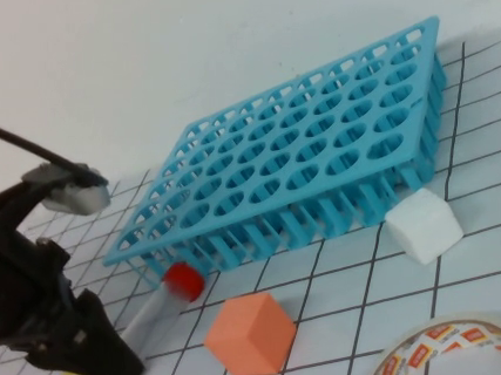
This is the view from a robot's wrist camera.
To fit around the red cap, the fingers should spread 2.9 cm.
As far as I can tell, the red cap is 52.1 cm from the camera.
